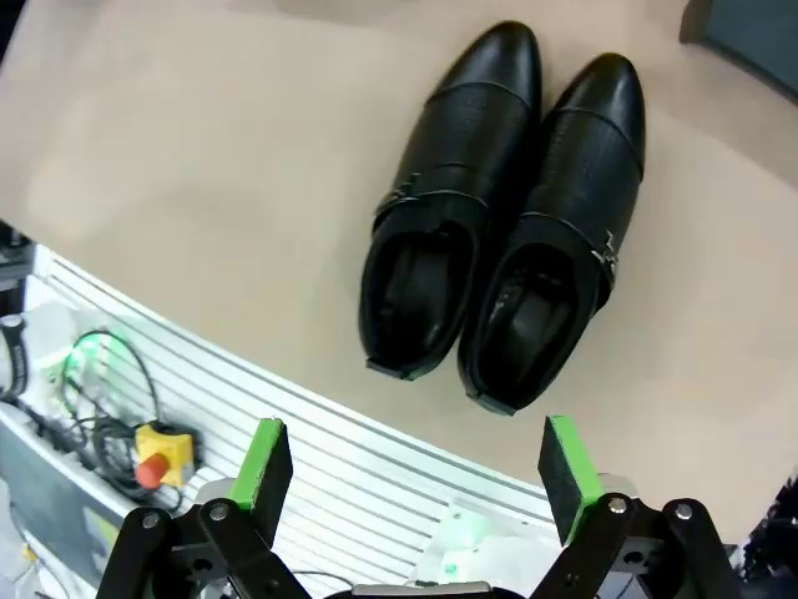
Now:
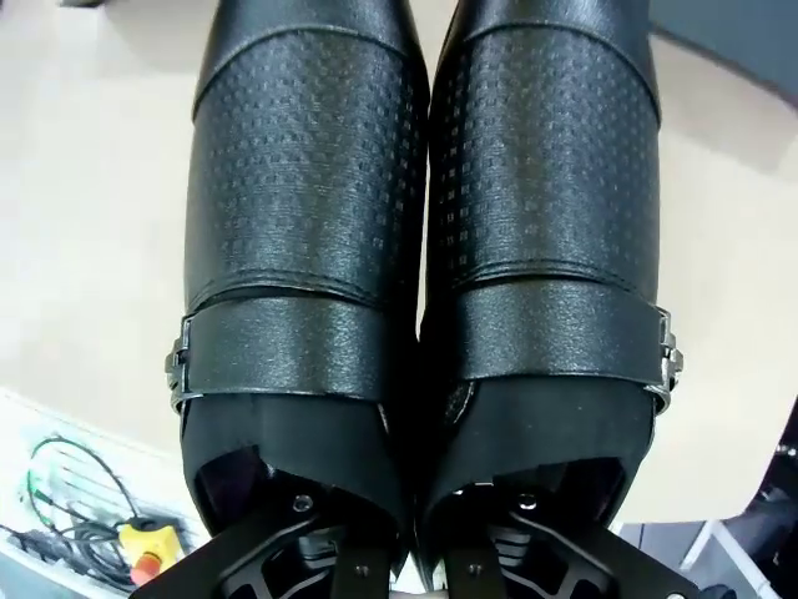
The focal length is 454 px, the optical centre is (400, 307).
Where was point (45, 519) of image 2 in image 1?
[69, 405]
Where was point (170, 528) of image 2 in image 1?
[188, 436]
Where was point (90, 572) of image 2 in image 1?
[97, 469]
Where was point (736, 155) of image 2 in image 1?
[783, 181]
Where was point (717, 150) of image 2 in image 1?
[766, 173]
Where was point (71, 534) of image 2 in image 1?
[91, 424]
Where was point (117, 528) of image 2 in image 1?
[136, 429]
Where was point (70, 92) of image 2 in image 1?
[204, 16]
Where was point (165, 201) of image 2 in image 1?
[270, 119]
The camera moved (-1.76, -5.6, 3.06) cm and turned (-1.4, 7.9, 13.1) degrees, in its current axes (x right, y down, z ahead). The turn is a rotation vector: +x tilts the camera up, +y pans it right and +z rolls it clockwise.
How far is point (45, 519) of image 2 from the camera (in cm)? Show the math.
In image 1: (69, 405)
Lens distortion: too large to triangulate
Depth ≈ 50.8 cm
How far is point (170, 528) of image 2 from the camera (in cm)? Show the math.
In image 1: (188, 436)
Lens distortion: too large to triangulate
Depth ≈ 51.3 cm
